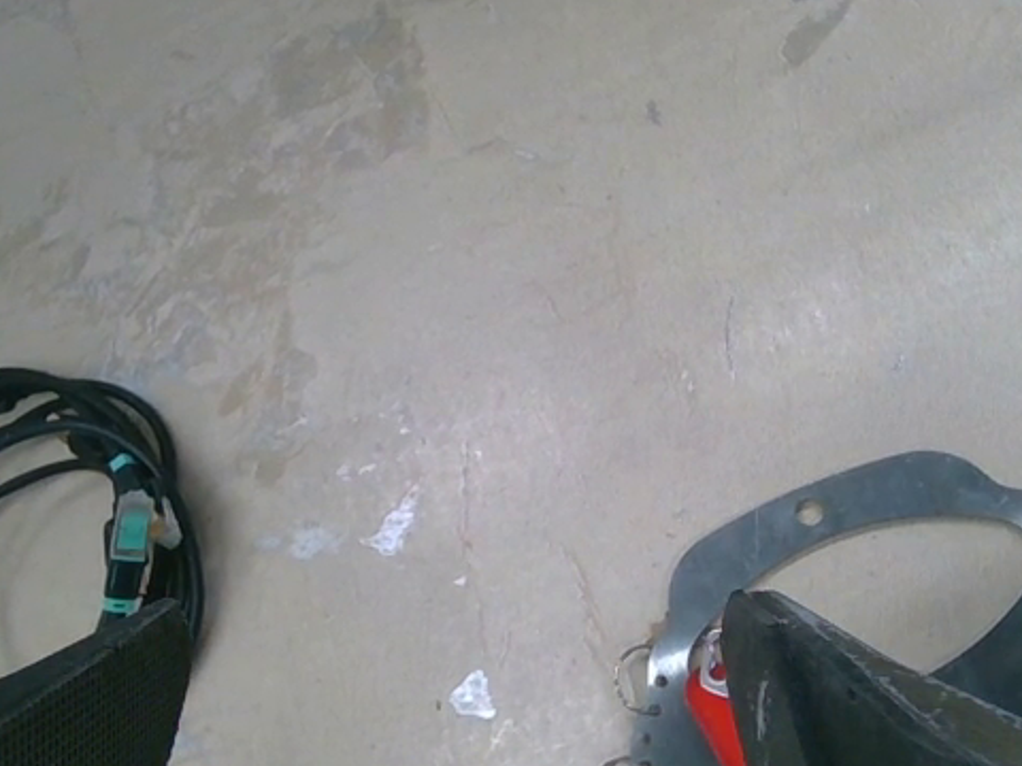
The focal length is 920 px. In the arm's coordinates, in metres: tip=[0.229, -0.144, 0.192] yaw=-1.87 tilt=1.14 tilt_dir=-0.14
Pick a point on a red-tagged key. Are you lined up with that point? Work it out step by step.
Red-tagged key: at (707, 720)
Where the gripper would land if it went straight down: (652, 664)
Offset right in the image ≈ 0.018 m
Offset up in the image ≈ -0.017 m
Image right, in the arm's axes = (cos(yaw), sin(yaw)) = (cos(-1.87), sin(-1.87)) = (-0.295, -0.956)
Image up, in the arm's axes = (-sin(yaw), cos(yaw)) = (0.956, -0.295)
Move = offset right × image right + offset up × image up = 0.018 × (-0.295, -0.956) + (-0.017) × (0.956, -0.295) = (-0.022, -0.012) m
Goal = tip + move = (0.229, -0.144) + (-0.022, -0.012) = (0.207, -0.156) m
Length of the move = √((-0.022)² + (-0.012)²) = 0.025 m
Lined up (within 0.02 m)? 0.025 ≥ 0.02, so no
